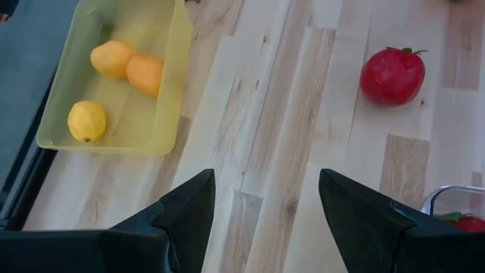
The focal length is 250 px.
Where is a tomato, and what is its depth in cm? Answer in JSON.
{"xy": [392, 73], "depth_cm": 26.0}
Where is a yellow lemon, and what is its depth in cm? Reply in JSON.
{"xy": [86, 118], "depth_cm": 36.7}
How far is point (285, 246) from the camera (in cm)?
29.6
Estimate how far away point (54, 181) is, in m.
0.397
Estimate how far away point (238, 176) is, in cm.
33.2
